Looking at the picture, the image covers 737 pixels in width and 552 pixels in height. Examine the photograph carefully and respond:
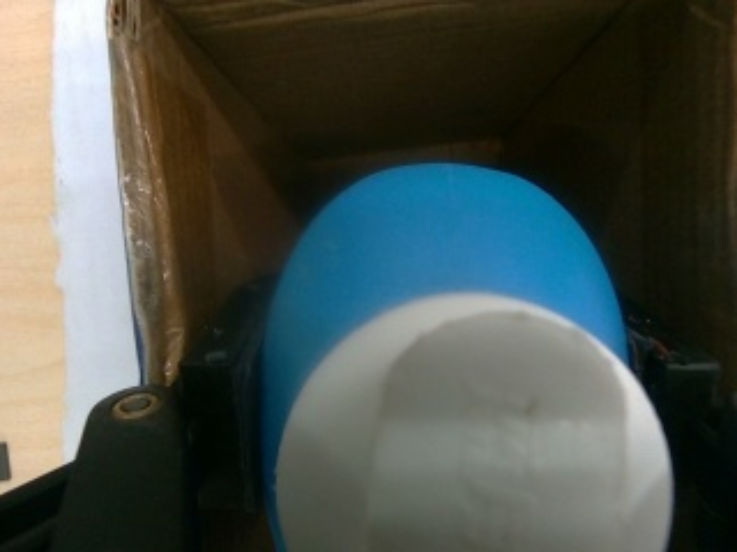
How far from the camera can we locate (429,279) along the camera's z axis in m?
0.067

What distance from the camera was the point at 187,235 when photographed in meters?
0.092

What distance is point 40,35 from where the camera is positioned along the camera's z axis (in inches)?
10.47

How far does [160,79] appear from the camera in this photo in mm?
84

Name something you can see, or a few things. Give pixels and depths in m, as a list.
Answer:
- blue cylinder [438,265]: 0.068 m

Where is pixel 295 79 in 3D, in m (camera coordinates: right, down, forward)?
(-0.017, -0.046, 0.116)

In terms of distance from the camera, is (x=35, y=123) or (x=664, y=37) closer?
(x=664, y=37)

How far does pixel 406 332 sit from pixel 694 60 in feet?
0.242

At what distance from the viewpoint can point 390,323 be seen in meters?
0.062

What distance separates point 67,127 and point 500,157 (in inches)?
8.53

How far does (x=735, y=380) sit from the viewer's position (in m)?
0.068

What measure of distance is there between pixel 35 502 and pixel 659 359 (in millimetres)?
87

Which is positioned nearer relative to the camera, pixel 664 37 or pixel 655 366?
pixel 655 366

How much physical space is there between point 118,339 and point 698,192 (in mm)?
257

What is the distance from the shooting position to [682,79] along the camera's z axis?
9.0 cm

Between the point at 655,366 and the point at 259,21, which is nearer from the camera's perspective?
the point at 655,366

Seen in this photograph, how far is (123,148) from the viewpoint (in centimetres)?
7.8

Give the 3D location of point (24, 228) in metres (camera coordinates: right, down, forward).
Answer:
(-0.186, -0.026, 0.270)
